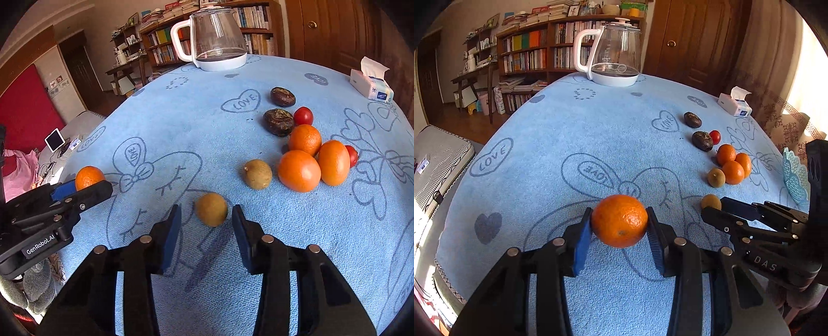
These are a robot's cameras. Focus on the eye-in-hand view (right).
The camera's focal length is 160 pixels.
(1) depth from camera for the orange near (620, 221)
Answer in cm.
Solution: 9.6 centimeters
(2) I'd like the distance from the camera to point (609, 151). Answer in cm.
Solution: 21.7 centimeters
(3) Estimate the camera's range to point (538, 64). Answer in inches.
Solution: 47.5 inches
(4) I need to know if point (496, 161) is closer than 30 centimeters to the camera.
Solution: yes
